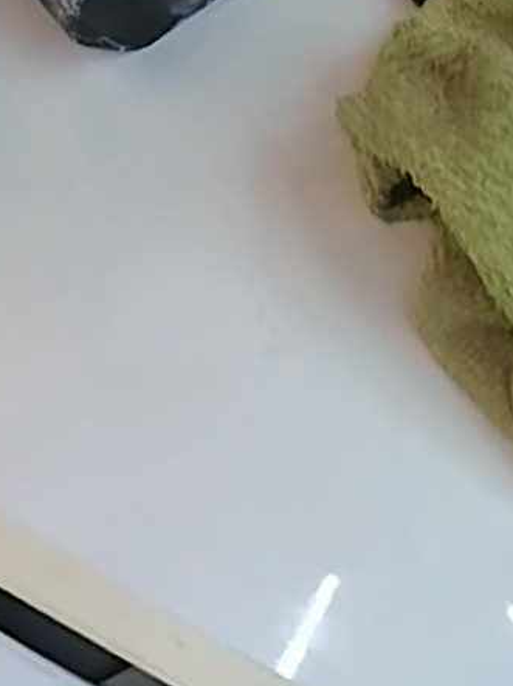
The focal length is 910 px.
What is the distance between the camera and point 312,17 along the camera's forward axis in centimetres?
22.7

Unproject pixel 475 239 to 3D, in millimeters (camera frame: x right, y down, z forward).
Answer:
(38, -18, 164)

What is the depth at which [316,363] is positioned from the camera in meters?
0.20

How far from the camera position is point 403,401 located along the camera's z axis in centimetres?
19.4

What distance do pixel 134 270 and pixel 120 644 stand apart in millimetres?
76

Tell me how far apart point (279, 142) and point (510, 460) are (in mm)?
88

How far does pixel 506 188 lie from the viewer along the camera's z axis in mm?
163

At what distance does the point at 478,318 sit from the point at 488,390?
0.01 metres

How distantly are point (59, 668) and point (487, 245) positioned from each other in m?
0.11

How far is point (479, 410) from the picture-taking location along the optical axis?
0.19m

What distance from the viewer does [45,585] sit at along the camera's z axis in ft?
0.55

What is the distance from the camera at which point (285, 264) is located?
204 millimetres

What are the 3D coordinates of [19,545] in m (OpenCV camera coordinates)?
(-0.045, 0.038, 0.170)

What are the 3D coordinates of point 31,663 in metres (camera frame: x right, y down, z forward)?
(-0.041, 0.058, 0.165)

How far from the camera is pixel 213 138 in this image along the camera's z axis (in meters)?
0.21

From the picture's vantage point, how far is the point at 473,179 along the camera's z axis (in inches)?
6.43
